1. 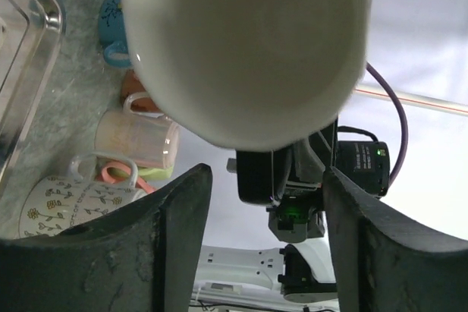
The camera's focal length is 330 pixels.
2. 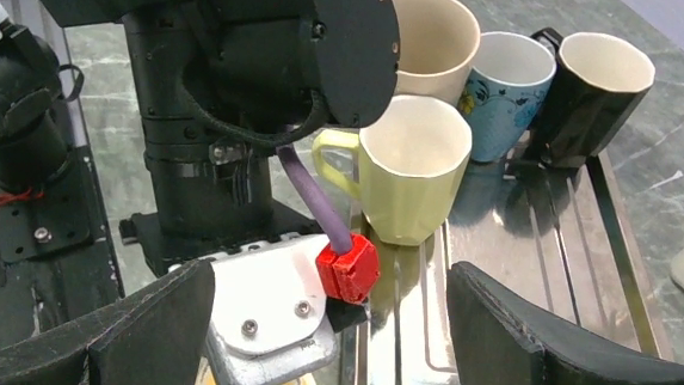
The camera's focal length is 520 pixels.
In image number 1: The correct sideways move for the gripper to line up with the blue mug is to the left.
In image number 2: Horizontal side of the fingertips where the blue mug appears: right
